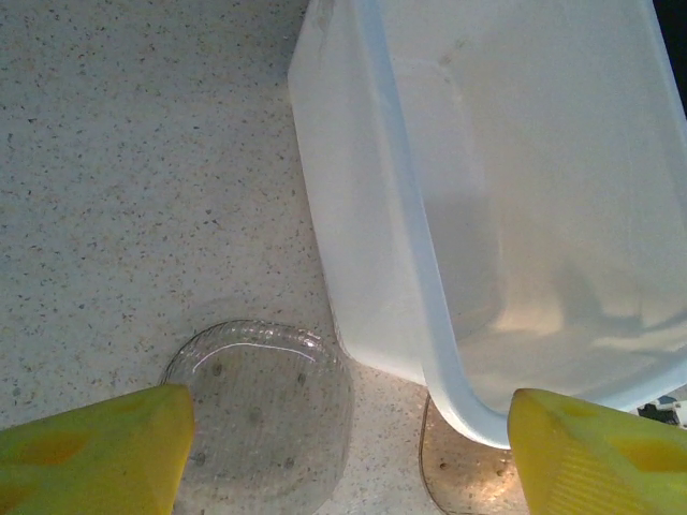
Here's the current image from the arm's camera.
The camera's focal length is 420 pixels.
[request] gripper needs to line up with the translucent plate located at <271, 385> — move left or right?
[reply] left
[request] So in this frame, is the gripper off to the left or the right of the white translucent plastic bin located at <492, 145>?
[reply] left
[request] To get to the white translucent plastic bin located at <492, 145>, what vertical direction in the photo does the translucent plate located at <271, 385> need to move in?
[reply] up
